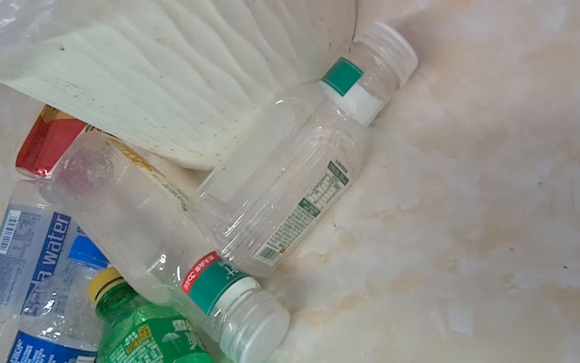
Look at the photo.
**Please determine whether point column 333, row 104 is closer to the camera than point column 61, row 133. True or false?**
True.

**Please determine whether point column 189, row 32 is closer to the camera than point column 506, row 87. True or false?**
True.

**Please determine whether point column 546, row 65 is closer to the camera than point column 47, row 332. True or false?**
True.

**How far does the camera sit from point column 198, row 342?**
11.2in.

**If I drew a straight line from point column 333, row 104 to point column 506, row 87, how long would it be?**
4.2in.

